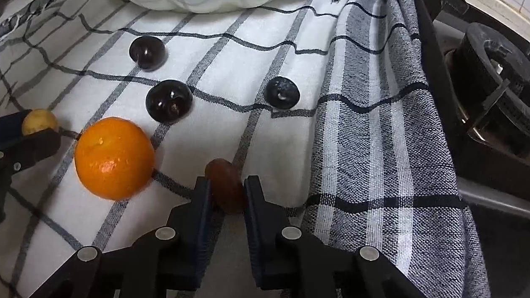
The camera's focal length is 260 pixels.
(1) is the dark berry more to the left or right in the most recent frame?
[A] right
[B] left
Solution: B
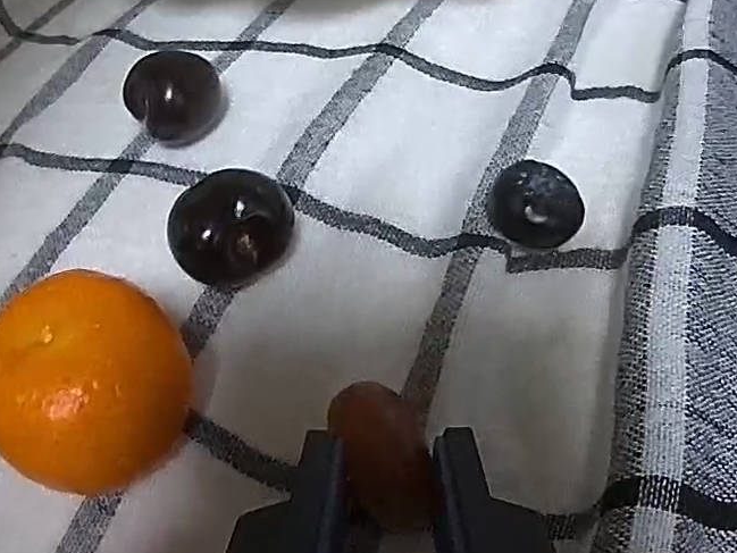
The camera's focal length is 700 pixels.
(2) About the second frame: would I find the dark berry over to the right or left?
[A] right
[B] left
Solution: B
